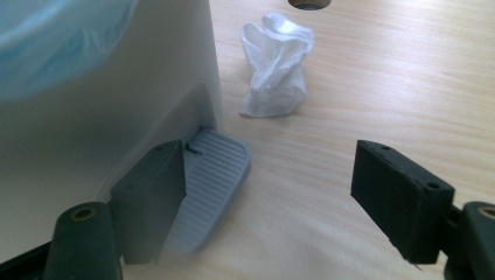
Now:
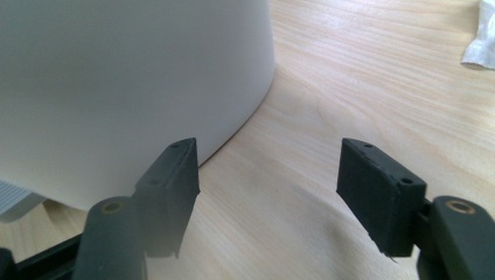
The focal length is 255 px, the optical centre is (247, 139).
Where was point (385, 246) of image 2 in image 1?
on the gripper
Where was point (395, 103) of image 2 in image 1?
hidden
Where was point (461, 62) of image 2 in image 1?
[240, 112]
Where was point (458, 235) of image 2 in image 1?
on the gripper
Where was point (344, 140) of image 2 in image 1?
on the gripper
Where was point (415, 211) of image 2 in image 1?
on the gripper
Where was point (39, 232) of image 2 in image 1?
out of view
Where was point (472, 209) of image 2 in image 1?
on the gripper
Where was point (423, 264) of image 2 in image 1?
on the gripper
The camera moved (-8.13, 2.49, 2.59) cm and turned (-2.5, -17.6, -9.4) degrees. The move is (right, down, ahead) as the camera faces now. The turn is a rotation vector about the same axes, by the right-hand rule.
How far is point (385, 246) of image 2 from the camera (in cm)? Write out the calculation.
In image 1: it moves with the camera, so can't triangulate
Depth by eye ≈ 7.4 cm
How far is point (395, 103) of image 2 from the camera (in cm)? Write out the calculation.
In image 1: hidden, so can't triangulate
Depth by eye ≈ 16.0 cm
